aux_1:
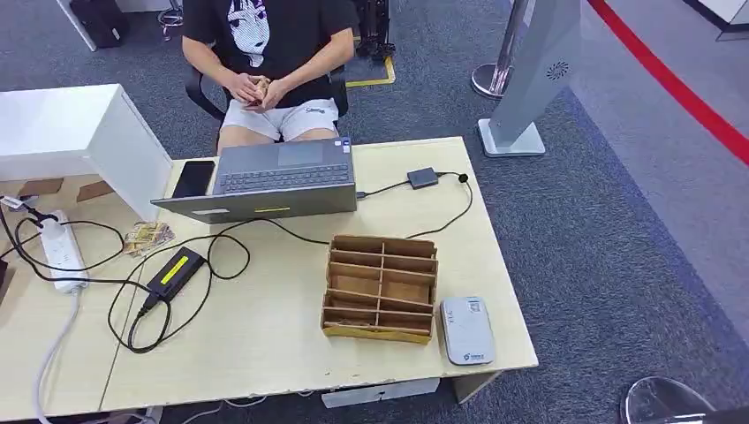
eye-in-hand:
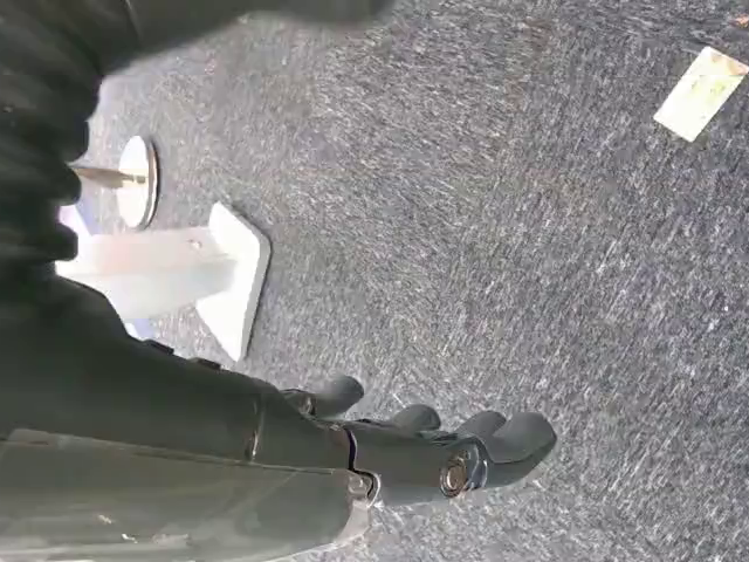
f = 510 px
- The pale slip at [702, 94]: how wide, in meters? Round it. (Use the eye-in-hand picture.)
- Around 0.06 meters.
